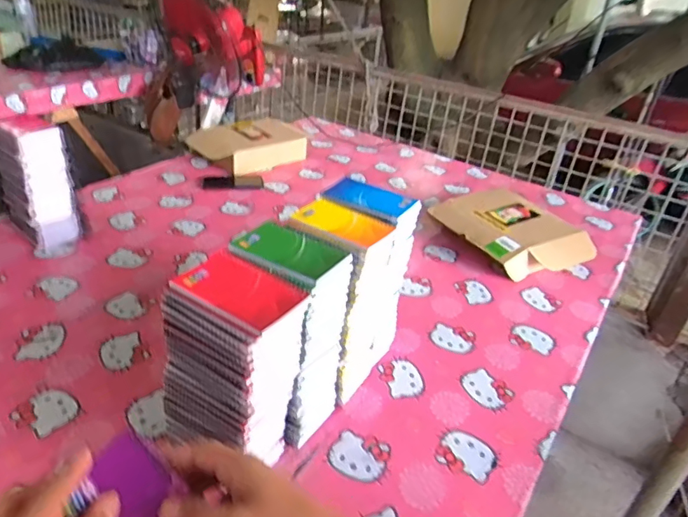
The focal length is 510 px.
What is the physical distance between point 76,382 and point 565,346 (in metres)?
0.884

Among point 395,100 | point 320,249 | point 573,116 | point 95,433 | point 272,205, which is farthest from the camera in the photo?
point 395,100

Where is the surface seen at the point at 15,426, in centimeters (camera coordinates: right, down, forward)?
(-46.4, 23.7, 71.8)

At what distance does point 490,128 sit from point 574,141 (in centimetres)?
27.8

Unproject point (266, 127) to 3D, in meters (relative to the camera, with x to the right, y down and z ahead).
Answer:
(-0.251, -0.426, 1.637)

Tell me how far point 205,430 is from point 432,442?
34.2 centimetres

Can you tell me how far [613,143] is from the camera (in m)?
1.665

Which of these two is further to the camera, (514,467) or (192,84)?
(192,84)

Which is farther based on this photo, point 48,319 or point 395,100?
point 395,100

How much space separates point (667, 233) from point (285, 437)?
1.678 metres

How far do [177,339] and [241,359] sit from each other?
10.3 cm

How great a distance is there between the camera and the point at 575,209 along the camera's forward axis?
1638mm

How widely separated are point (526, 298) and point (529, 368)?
237mm

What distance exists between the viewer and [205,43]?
6.272ft

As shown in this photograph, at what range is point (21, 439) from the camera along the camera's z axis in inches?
27.59

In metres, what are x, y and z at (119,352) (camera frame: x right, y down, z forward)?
(-0.377, 0.158, 0.854)

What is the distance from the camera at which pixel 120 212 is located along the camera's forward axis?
1.265 m

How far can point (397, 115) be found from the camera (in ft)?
6.346

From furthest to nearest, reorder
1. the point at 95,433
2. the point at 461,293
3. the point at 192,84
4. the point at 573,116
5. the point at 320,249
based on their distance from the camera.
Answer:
the point at 192,84
the point at 573,116
the point at 461,293
the point at 95,433
the point at 320,249

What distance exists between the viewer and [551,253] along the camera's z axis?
1.280m

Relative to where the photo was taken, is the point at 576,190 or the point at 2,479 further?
the point at 576,190

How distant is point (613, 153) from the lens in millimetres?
1671

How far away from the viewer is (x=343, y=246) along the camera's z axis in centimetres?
65.5
